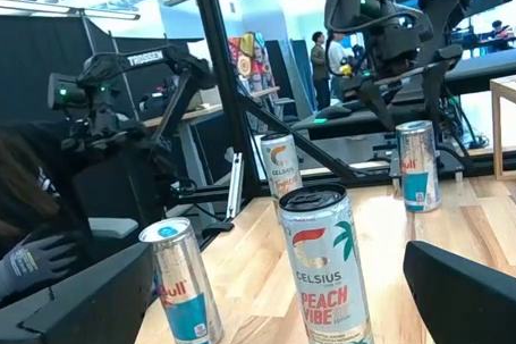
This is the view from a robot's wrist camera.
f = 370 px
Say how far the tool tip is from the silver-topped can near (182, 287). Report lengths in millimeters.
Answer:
approx. 276 mm
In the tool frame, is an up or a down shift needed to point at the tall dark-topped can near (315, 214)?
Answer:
down
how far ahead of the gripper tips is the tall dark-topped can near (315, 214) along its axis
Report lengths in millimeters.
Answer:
approx. 150 mm
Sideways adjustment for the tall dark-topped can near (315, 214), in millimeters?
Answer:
right by 38 mm
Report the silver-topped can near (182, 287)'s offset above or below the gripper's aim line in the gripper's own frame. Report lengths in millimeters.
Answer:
down by 161 mm
